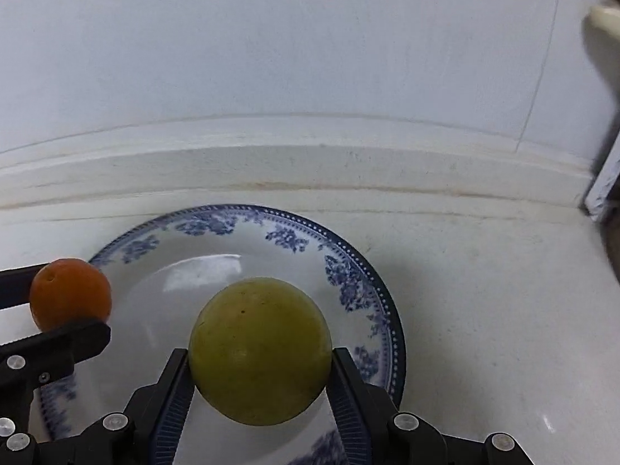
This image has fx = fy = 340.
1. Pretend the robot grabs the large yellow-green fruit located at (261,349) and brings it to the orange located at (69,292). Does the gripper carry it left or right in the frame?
left
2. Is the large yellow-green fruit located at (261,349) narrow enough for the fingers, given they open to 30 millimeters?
no
